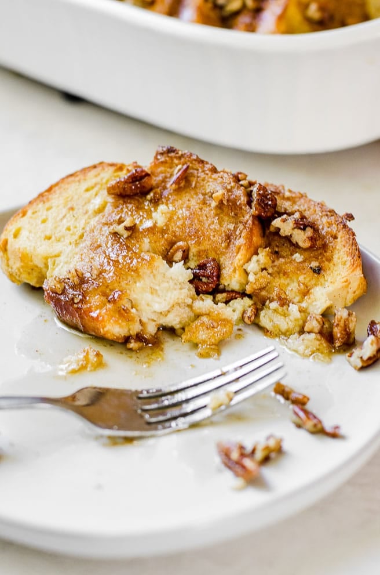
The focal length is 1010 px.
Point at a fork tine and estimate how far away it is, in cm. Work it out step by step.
Location: (236, 388)
Endpoints: (148, 422), (284, 372)
Size in pixels = √((284 − 148)² + (422 − 372)²) = 145 px
Physical size ≈ 4.5 cm
Distance = focal length × physical size ÷ size in pixels = 1010 × 4.5 ÷ 145 = 31.3 cm
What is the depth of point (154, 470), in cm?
29.0
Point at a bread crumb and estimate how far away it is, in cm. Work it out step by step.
Location: (82, 361)
Endpoints: (58, 368), (102, 355)
Size in pixels = √((102 − 58)² + (368 − 355)²) = 46 px
Physical size ≈ 1.5 cm
Distance = focal length × physical size ÷ size in pixels = 1010 × 1.5 ÷ 46 = 32.9 cm
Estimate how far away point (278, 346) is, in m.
0.336
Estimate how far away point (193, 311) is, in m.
0.346
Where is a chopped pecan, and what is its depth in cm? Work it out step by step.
Location: (248, 458)
Endpoints: (223, 463), (281, 448)
Size in pixels = √((281 − 223)² + (463 − 448)²) = 60 px
Physical size ≈ 1.7 cm
Distance = focal length × physical size ÷ size in pixels = 1010 × 1.7 ÷ 60 = 28.6 cm
